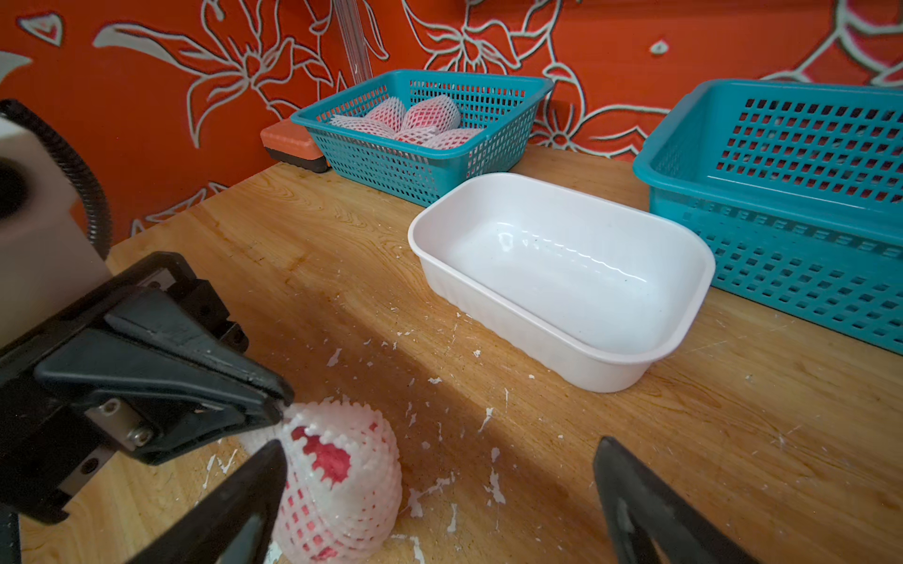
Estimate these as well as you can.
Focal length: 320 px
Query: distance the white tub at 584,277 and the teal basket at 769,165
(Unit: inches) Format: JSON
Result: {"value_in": 11.1}
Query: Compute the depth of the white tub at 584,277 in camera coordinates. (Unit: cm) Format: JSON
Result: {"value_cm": 33.9}
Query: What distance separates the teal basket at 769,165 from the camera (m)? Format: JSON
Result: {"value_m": 0.385}
